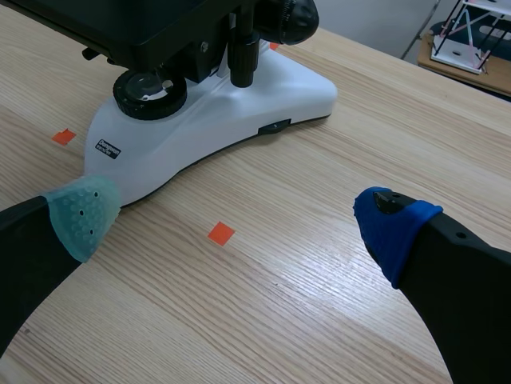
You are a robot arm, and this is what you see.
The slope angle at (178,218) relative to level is 0 degrees.
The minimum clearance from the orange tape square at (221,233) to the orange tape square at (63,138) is 19.5 cm.
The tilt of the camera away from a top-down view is 33 degrees.
